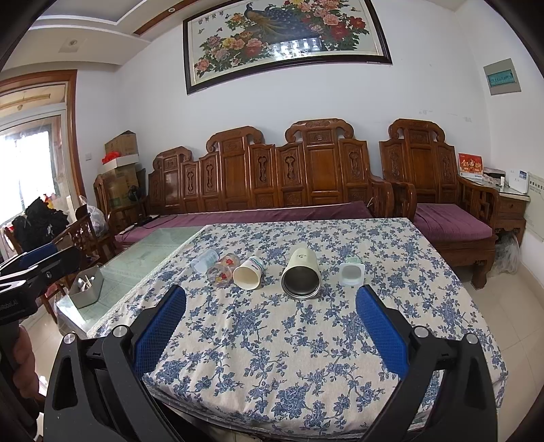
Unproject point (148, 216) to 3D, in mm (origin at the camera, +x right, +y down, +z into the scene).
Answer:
(-1235, -126, 1857)

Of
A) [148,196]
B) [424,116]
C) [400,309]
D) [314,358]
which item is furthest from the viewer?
[148,196]

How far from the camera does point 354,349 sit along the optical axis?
315mm

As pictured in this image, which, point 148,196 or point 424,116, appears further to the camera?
point 148,196

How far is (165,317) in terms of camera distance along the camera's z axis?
86mm

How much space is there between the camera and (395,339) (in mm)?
67

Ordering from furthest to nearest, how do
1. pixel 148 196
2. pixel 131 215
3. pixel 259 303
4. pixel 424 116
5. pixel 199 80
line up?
pixel 148 196
pixel 131 215
pixel 199 80
pixel 424 116
pixel 259 303

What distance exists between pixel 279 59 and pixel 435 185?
1590 mm

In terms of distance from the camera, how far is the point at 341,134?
1.418 meters

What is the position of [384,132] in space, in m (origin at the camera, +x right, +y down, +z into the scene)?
(0.875, -0.745, 1.321)

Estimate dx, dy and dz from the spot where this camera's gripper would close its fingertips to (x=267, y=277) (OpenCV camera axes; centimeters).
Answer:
(-1.1, 9.9, 45.3)

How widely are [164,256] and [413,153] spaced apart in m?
1.739

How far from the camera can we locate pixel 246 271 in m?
0.530

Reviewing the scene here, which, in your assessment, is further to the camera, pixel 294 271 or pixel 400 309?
pixel 294 271

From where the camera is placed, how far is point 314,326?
39.0 cm

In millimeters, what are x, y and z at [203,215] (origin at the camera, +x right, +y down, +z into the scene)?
(-562, -113, 1680)

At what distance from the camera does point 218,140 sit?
1661 mm

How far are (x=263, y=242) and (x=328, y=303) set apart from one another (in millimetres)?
404

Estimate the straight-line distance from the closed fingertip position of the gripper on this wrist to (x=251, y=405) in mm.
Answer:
265

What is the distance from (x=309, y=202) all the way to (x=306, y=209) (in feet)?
0.473

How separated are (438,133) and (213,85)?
1960mm

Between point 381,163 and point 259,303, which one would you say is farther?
point 381,163

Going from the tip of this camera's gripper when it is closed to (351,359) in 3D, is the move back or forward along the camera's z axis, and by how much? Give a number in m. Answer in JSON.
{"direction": "forward", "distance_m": 0.166}

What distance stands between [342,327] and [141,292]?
58.6 centimetres

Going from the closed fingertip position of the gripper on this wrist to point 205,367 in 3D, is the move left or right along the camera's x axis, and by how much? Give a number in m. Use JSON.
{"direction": "left", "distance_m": 0.122}

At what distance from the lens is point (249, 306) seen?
474mm

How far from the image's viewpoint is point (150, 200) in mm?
1997
